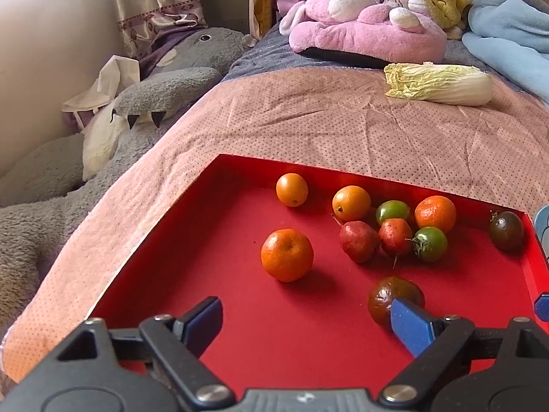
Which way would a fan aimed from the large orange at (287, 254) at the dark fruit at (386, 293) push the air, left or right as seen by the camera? right
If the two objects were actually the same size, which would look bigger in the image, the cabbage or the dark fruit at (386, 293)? the dark fruit
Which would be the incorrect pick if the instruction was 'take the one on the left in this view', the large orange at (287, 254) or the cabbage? the cabbage
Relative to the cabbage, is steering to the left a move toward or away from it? away from
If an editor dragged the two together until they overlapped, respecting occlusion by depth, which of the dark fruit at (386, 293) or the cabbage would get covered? the cabbage
